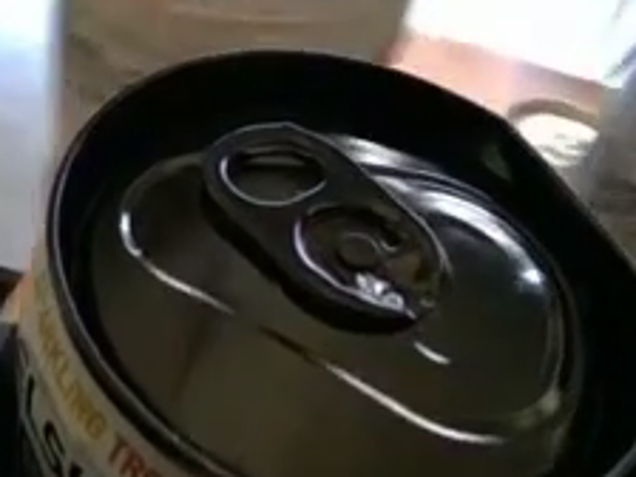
The surface at 52,265 appears at a camera distance of 2.9 in.
The camera is separated from the surface at 327,293 by 3.0 in.
The Euclidean distance from the surface at 569,12 to the surface at 52,265 measures 92.1 in.
The distance from the camera to the surface at 509,467 is 2.9 in.
The camera sees the surface at 15,41 at a depth of 68.1 in.
